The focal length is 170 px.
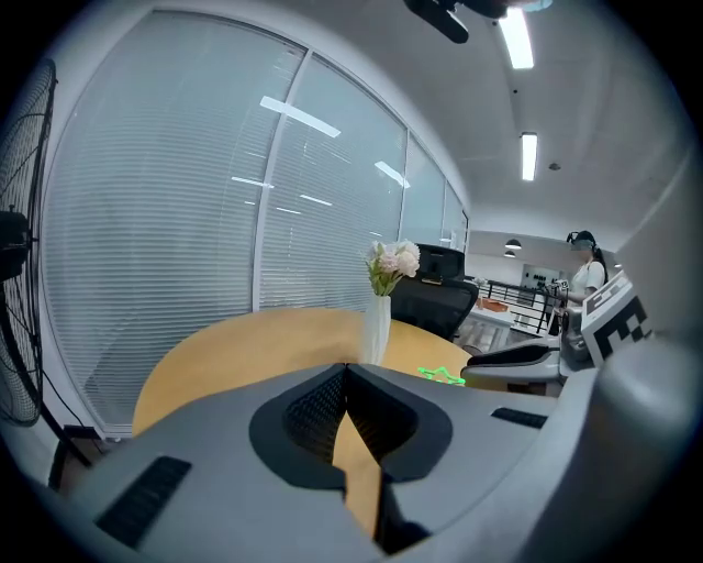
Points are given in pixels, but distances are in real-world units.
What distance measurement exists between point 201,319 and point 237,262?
304 mm

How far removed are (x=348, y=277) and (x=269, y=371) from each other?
32.01 inches

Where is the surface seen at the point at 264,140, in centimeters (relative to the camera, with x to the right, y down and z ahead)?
(-40.3, -66.3, 58.7)

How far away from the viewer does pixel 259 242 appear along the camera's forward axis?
69.5 centimetres

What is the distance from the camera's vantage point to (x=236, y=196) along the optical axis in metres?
0.587

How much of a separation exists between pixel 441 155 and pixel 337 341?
2.748m

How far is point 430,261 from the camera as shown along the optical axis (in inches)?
29.98

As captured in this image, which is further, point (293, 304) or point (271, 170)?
point (293, 304)

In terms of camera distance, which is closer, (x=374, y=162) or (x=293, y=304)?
(x=293, y=304)

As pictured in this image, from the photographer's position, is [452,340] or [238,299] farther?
[452,340]

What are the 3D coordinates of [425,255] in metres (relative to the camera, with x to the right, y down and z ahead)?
(0.371, -0.127, 0.771)

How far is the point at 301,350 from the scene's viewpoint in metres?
0.482

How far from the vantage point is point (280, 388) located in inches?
2.84

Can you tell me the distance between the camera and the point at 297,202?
77.5cm

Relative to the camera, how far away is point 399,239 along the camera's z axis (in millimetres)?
1445

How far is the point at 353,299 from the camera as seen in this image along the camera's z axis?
3.887ft

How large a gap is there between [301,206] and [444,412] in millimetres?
912
